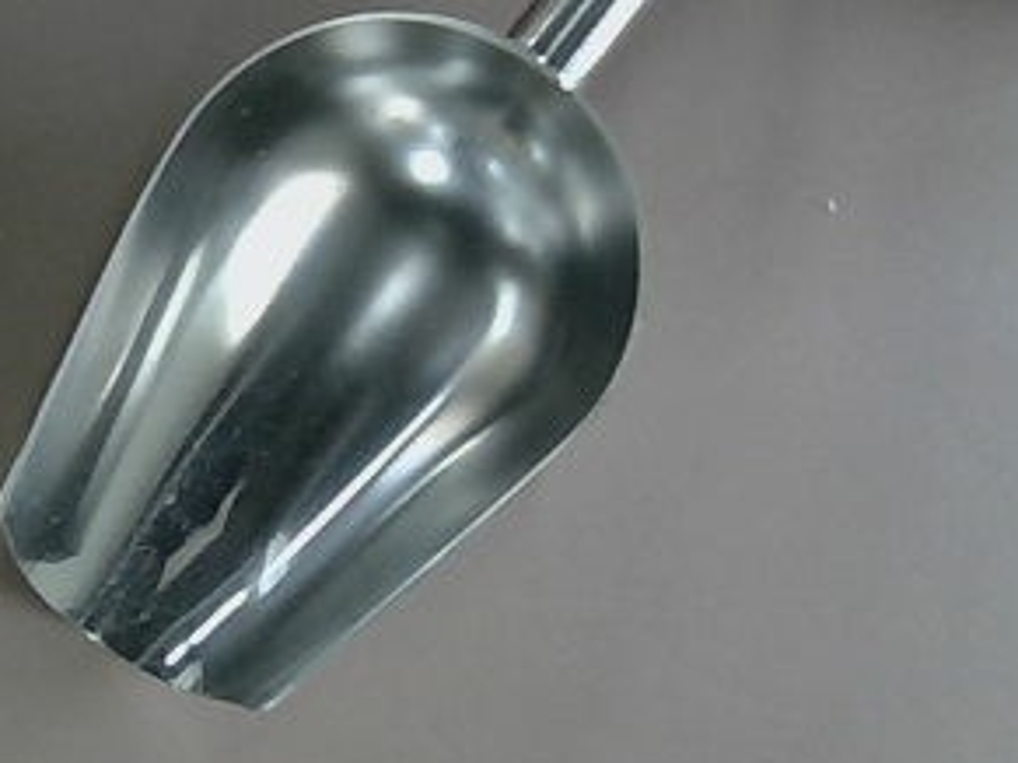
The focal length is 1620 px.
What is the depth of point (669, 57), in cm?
35.7
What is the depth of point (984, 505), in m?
0.368
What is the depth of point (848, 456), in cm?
36.4
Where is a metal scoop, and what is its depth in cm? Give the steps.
Location: (358, 313)
Edges: (341, 22), (636, 290)
Size in the image = sqrt((636 - 341)^2 + (290 - 22)^2) = 399 px
Real size: about 7.6 cm
Distance from the camera = focal length * real size / size in the image = 1620 * 7.6 / 399 = 30.9 cm
